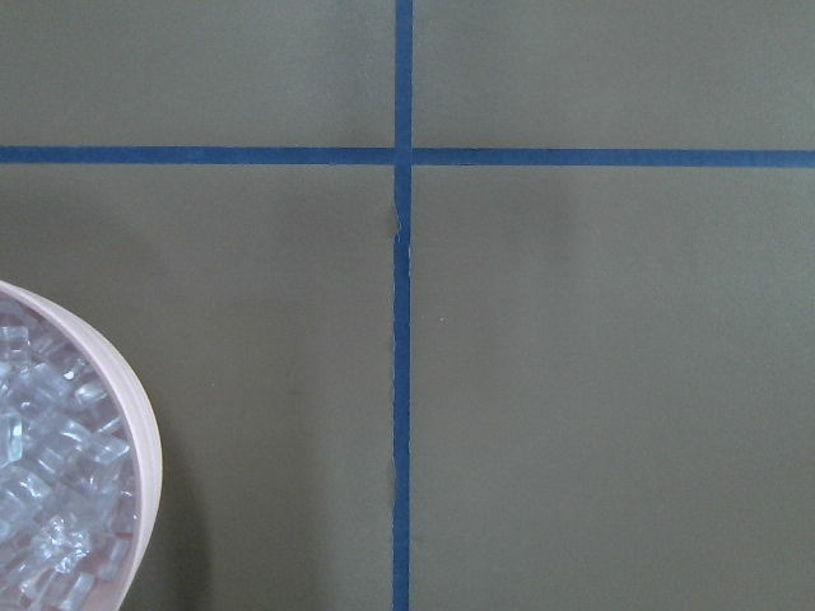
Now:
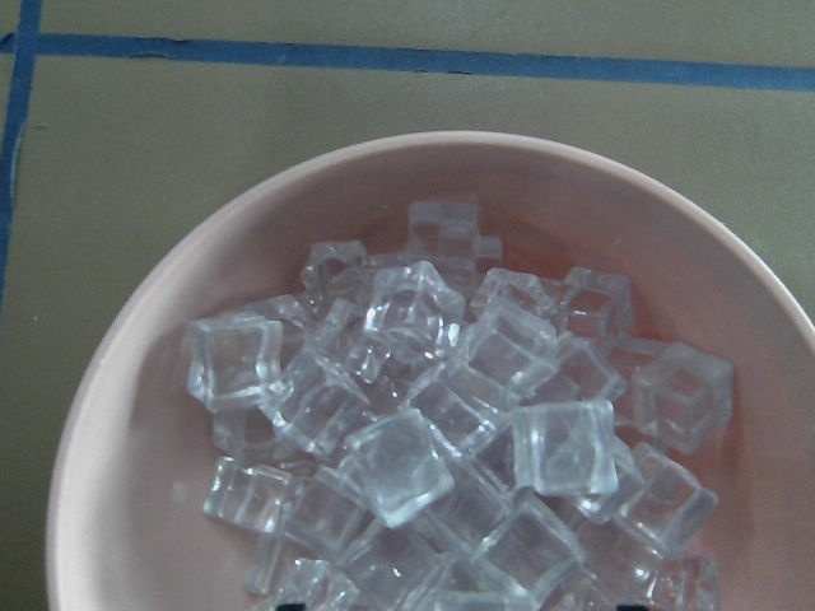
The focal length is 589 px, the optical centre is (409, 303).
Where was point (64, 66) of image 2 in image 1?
out of view
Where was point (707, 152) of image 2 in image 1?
[218, 214]
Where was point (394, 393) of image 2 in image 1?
out of view
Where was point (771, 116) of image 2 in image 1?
[263, 185]
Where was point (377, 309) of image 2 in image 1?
out of view
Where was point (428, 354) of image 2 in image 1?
out of view
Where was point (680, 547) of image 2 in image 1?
[115, 496]
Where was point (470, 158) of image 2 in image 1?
out of view
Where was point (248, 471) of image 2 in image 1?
out of view
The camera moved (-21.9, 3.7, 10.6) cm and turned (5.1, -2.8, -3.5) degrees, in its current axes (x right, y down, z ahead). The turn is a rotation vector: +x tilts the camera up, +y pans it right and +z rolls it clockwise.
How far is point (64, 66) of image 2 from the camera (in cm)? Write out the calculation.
Same point in image 1: out of view, so can't triangulate
Depth: about 25.8 cm
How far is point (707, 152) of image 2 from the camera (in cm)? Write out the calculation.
Same point in image 1: (218, 214)
Lens distortion: small
Without the rotation = (218, 214) rotated by (-5.1, 2.8, 3.5) degrees = (255, 258)
Parallax in x = 255 - 707 = -452 px
Pixels from centre = 255 - 409 = -154 px
Depth = (focal length * move right - pixels from centre * move ahead) / parallax = (589 * (-21.9) - (-154) * 10.6) / (-452) = (-12899.1 - (-1632.4)) / (-452) = -11266.7 / (-452) = 24.9 cm
